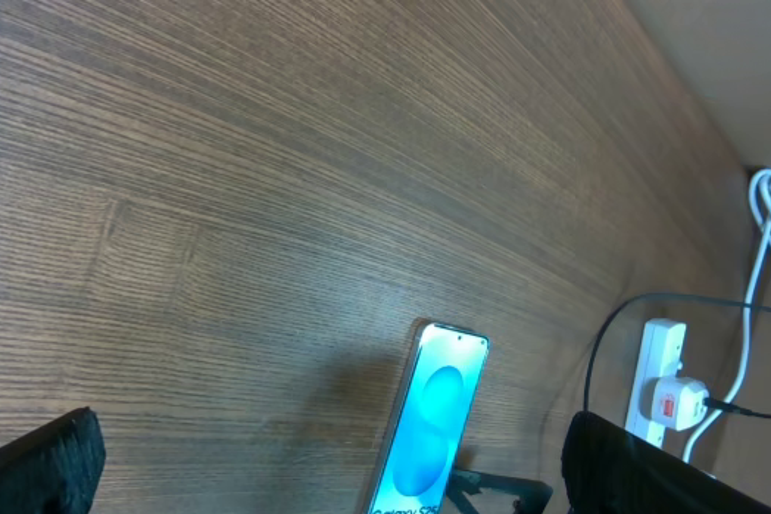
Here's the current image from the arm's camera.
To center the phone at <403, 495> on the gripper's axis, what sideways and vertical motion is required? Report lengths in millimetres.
Move the gripper 43 mm right and 210 mm down.
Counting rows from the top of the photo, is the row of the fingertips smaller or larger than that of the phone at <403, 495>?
The row number is smaller for the fingertips.
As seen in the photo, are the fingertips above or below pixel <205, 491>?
The fingertips appear above pixel <205, 491> in the photo.
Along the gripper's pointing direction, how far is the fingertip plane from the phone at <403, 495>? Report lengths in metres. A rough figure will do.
0.15 m along the approach axis.
